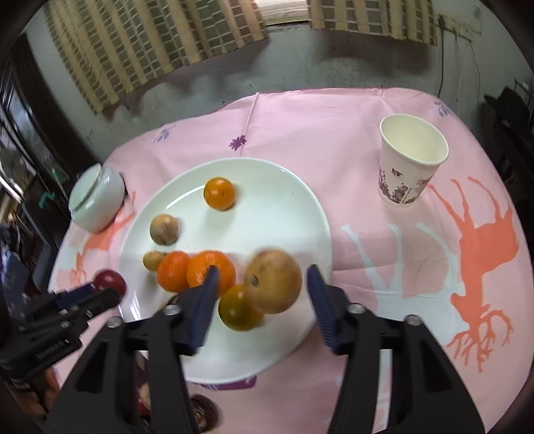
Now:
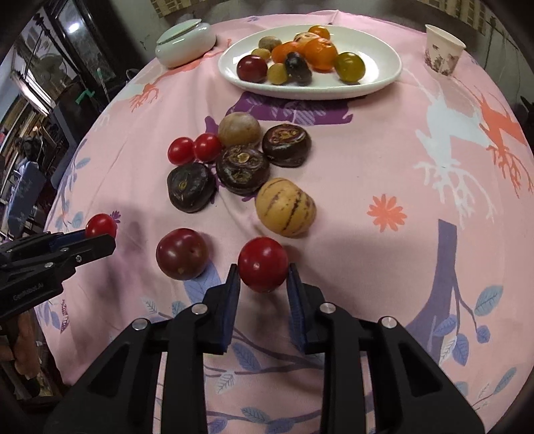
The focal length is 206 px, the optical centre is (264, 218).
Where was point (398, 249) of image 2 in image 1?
out of view
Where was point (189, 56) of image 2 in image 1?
[102, 222]
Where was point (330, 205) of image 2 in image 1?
out of view
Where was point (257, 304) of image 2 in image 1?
out of view
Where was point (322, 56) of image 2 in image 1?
hidden
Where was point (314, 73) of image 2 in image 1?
hidden
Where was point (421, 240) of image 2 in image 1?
out of view
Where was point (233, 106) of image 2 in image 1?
hidden
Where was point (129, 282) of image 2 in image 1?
out of view
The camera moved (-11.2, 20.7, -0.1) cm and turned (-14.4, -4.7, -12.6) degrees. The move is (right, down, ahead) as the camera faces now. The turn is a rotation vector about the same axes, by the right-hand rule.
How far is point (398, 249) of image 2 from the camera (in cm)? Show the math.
In image 1: out of view, so can't triangulate
Depth by eye ~ 12.9 cm
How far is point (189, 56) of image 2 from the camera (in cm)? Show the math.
In image 1: (102, 222)
Lens distortion: too large to triangulate
Depth by eye ~ 30.6 cm
